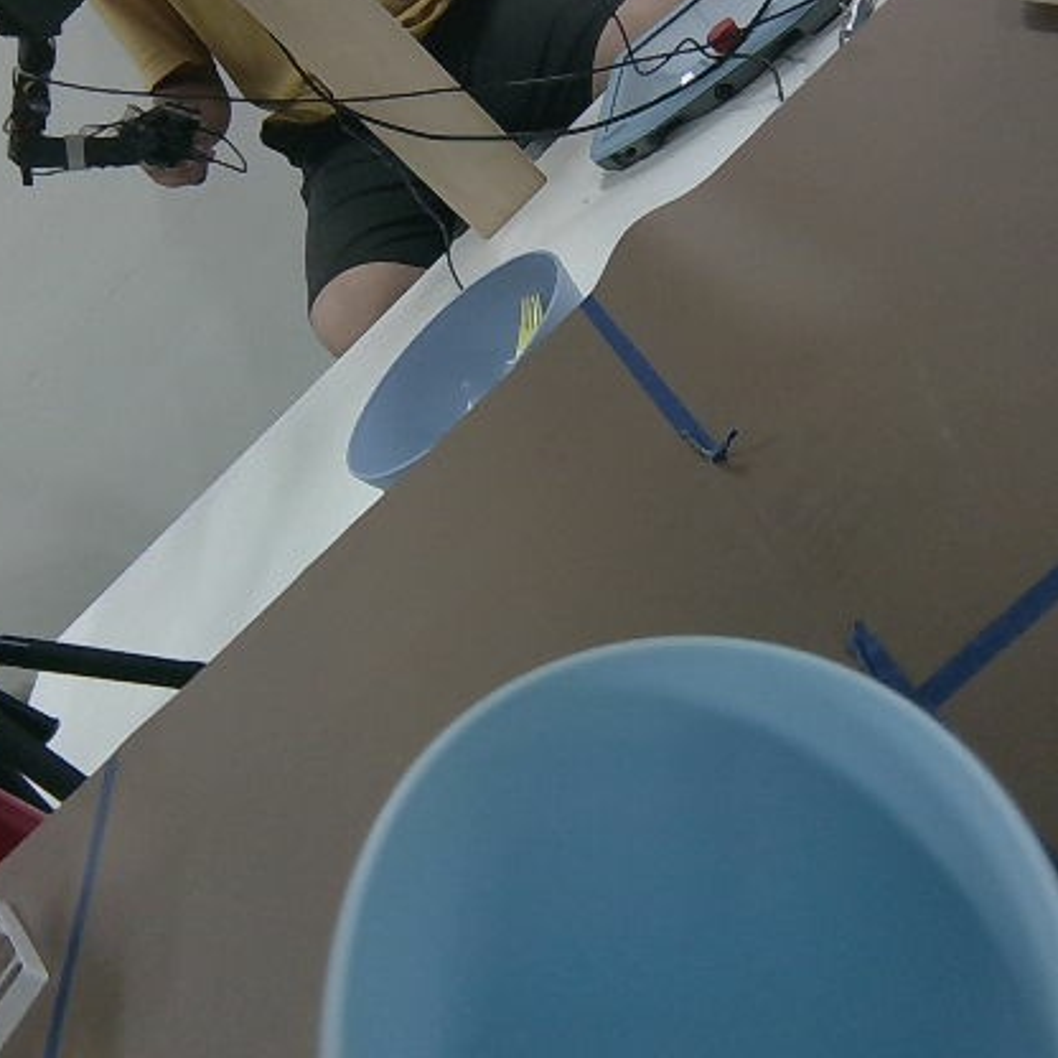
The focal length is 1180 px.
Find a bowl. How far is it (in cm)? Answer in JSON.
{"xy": [469, 347], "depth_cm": 84.8}
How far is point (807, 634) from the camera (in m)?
0.369
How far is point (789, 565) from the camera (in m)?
0.396
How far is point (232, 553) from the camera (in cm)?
114.8
